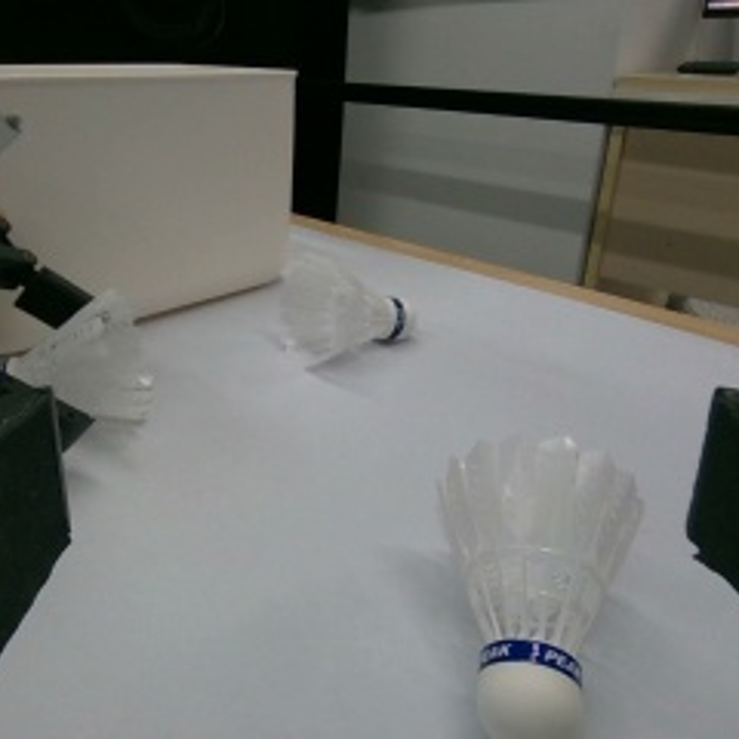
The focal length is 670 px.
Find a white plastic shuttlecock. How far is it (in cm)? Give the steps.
Location: (337, 315)
Edges: (314, 359), (359, 281)
Size in the image = sqrt((359 - 314)**2 + (359 - 281)**2) = 90 px
Physical size ~ 5.3 cm
Depth = focal length * physical size / size in the image = 670 * 5.3 / 90 = 39.5 cm
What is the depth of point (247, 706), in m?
0.179
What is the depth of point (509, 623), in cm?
17.3
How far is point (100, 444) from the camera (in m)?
0.298
